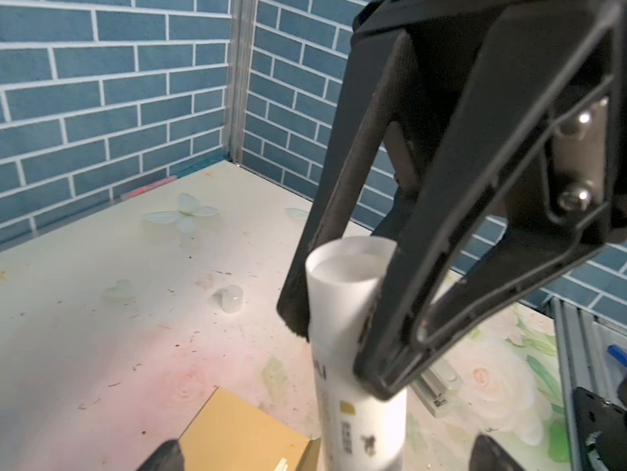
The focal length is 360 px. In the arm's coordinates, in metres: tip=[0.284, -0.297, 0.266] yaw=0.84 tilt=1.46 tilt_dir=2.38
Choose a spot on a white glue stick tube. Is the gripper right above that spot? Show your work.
White glue stick tube: at (360, 422)
Where the gripper would land: (320, 453)
Error right in the image: about 0.006 m
Error up in the image: about -0.002 m
Image right, in the arm's axes = (cos(yaw), sin(yaw)) = (cos(0.84), sin(0.84)) = (0.667, 0.745)
Image up, in the arm's axes = (-sin(yaw), cos(yaw)) = (-0.745, 0.667)
Move = error right * image right + error up * image up = 0.006 * (0.667, 0.745) + (-0.002) * (-0.745, 0.667) = (0.005, 0.003) m
Goal = tip + move = (0.284, -0.297) + (0.005, 0.003) = (0.289, -0.294) m
Length of the move = sqrt(0.005^2 + 0.003^2) = 0.006 m
Lined up (within 0.02 m)? 0.006 < 0.02, so yes
